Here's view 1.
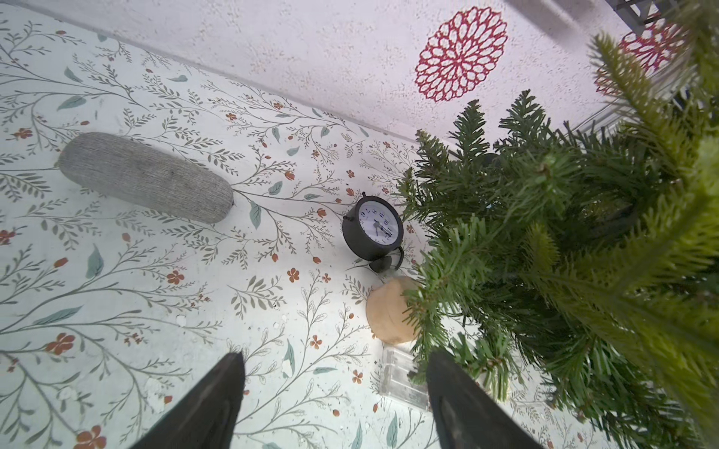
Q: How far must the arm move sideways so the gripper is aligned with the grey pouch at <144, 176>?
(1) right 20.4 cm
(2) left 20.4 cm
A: 2
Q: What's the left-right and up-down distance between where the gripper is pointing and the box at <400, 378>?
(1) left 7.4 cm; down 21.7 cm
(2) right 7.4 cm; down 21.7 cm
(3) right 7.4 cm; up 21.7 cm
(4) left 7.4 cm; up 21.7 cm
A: 2
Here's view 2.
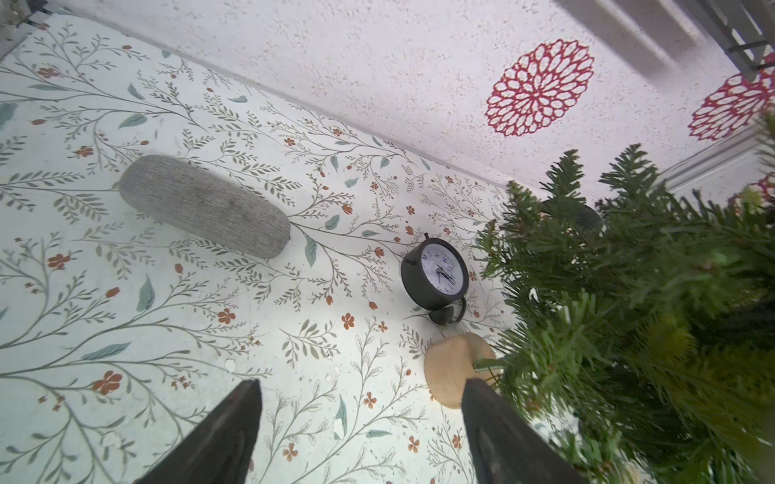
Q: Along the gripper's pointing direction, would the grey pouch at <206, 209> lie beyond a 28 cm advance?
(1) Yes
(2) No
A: 2
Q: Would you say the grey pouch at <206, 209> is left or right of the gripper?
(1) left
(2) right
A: 1
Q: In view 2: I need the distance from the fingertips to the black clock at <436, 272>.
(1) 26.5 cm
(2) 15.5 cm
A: 1
